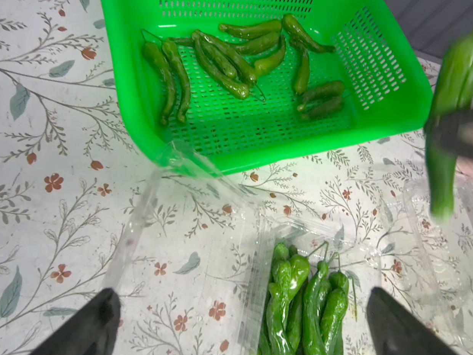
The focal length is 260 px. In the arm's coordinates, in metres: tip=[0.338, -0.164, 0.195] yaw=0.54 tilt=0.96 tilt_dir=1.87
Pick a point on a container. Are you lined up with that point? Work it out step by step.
Container: at (287, 223)
Where the gripper would land, going straight down: (179, 292)
Gap right in the image ≈ 0.119 m
Gap up in the image ≈ 0.068 m
Image right, in the arm's axes = (cos(yaw), sin(yaw)) = (cos(0.54), sin(0.54)) = (0.858, 0.514)
Image up, in the arm's axes = (-sin(yaw), cos(yaw)) = (-0.514, 0.858)
Move = gap right · image right + gap up · image up = 0.119 · (0.858, 0.514) + 0.068 · (-0.514, 0.858) = (0.067, 0.120) m
New position = tip + move = (0.338, -0.164) + (0.067, 0.120) = (0.405, -0.044) m
Length of the move = √(0.067² + 0.120²) = 0.137 m
Lined up (within 0.02 m)? 0.137 ≥ 0.02, so no
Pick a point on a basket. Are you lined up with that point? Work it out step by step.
Basket: at (113, 26)
Where the gripper would land, going straight down: (179, 292)
Gap right in the image ≈ -0.087 m
Gap up in the image ≈ 0.188 m
Image right, in the arm's axes = (cos(yaw), sin(yaw)) = (cos(0.54), sin(0.54)) = (0.858, 0.514)
Image up, in the arm's axes = (-sin(yaw), cos(yaw)) = (-0.514, 0.858)
Move = gap right · image right + gap up · image up = -0.087 · (0.858, 0.514) + 0.188 · (-0.514, 0.858) = (-0.171, 0.117) m
New position = tip + move = (0.338, -0.164) + (-0.171, 0.117) = (0.167, -0.047) m
Length of the move = √((-0.171)² + 0.117²) = 0.207 m
Lined up (within 0.02 m)? 0.207 ≥ 0.02, so no
